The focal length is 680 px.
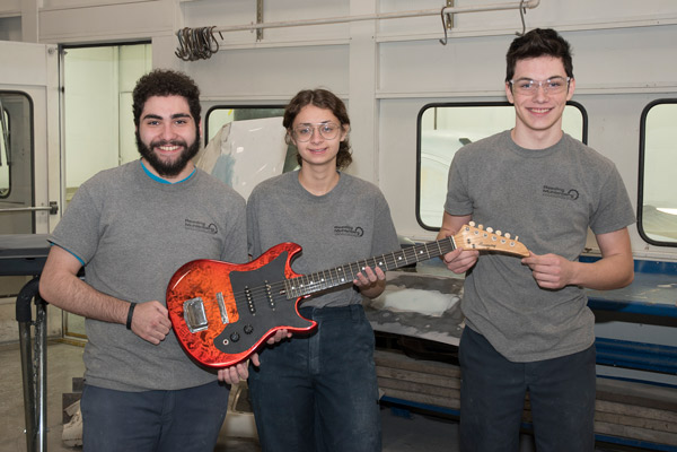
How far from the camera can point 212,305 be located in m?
2.40

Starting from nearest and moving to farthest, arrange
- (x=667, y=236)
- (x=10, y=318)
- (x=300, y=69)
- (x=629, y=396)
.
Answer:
(x=629, y=396) → (x=667, y=236) → (x=300, y=69) → (x=10, y=318)

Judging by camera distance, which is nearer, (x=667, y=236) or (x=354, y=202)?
(x=354, y=202)

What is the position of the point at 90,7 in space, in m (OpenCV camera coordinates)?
(-2.37, -2.09, 6.51)

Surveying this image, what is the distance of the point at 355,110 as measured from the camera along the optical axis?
5363mm

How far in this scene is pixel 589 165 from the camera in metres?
2.29

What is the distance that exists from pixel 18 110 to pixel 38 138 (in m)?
0.32

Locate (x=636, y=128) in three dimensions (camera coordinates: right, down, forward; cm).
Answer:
(197, -64, 450)

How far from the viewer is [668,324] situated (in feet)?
14.5

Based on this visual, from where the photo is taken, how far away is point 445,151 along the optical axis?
525 cm

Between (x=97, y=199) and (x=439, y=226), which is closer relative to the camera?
(x=97, y=199)

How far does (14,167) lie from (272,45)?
2876mm

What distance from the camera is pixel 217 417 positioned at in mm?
2355

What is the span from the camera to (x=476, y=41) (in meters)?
4.90

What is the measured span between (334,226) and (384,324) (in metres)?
1.94

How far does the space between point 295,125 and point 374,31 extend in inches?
112

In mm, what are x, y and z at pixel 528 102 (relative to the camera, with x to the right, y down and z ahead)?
(634, -412, 2273)

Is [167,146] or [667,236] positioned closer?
[167,146]

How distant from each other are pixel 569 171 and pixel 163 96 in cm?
139

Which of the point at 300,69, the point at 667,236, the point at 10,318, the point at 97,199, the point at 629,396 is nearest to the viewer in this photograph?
the point at 97,199

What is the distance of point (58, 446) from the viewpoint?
4.59m

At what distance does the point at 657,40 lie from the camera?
14.3ft

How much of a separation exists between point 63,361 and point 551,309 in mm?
5395
